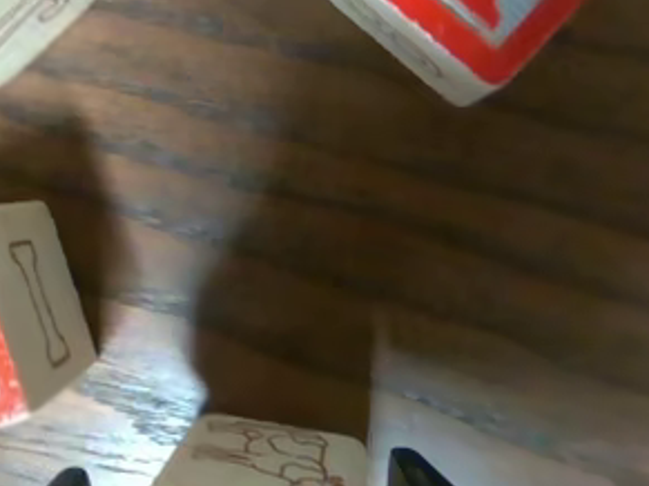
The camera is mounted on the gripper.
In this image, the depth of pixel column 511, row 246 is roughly 12 cm.
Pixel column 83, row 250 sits 12 cm from the camera.
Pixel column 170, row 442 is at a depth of 12 cm.
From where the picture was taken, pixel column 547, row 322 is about 12 cm away.
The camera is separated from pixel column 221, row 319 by 12 cm.
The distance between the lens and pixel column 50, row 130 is 12 cm.
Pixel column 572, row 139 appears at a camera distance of 12 cm.
